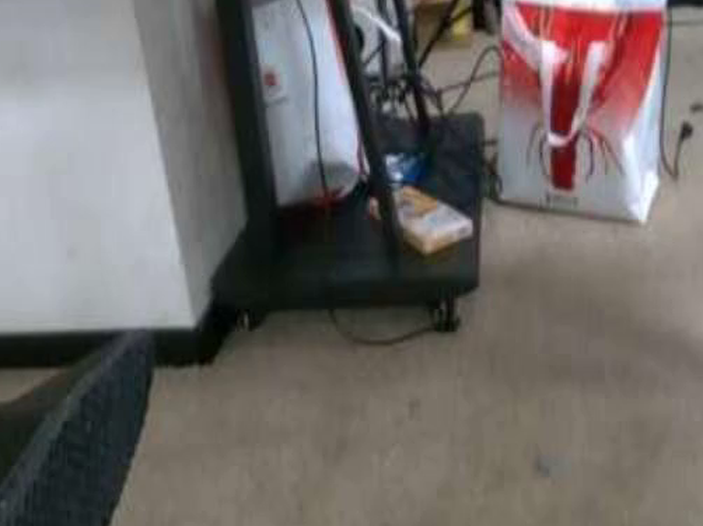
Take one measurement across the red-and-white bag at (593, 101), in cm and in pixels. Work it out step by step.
Real size ≈ 27.2 cm
Opposite edges: (501, 97), (658, 104)
Size in the image = sqrt((658 - 501)^2 + (104 - 97)^2) = 157 px
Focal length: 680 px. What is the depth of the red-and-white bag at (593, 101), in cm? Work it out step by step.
Depth = focal length * real size / size in the image = 680 * 27.2 / 157 = 117.8 cm
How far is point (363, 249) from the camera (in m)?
1.068
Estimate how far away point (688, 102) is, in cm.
169.3
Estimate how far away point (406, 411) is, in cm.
88.5
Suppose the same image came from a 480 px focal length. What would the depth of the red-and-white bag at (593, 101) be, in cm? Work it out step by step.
Depth = focal length * real size / size in the image = 480 * 27.2 / 157 = 83.2 cm
